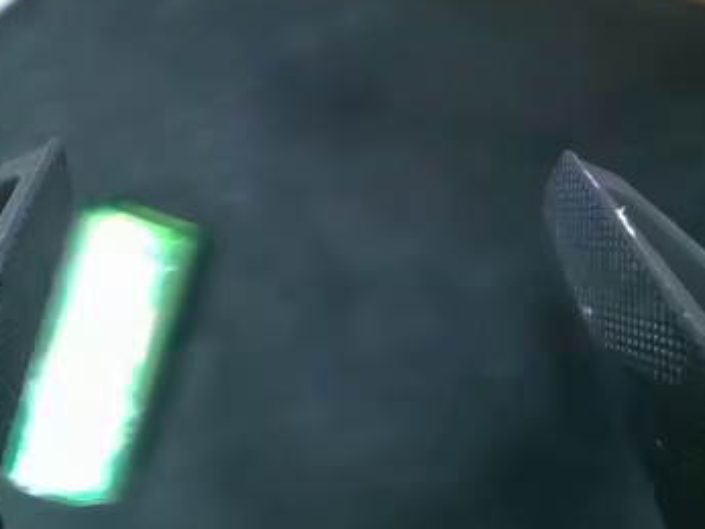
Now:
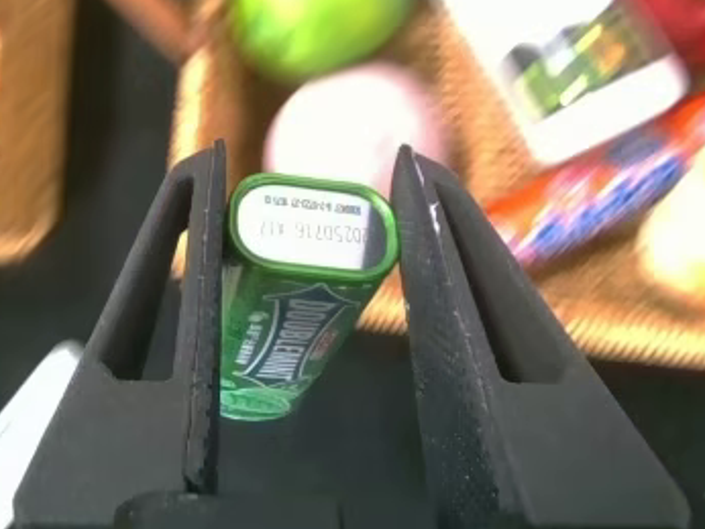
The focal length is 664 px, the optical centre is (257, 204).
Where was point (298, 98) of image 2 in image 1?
out of view
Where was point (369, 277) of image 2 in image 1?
moved
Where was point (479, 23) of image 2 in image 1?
out of view
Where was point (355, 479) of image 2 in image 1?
[387, 166]
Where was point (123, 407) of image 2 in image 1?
on the gripper
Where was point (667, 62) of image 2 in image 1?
out of view
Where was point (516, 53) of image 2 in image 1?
out of view
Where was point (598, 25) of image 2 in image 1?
out of view
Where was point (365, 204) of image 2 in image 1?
moved
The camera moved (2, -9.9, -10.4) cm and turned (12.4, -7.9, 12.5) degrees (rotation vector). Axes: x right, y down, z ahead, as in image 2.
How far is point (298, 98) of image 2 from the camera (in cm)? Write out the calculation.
In image 1: out of view, so can't triangulate
Depth by eye ≈ 25.2 cm
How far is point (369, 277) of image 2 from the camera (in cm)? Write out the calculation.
In image 1: it moved, so can't triangulate
Depth by eye ≈ 10.9 cm
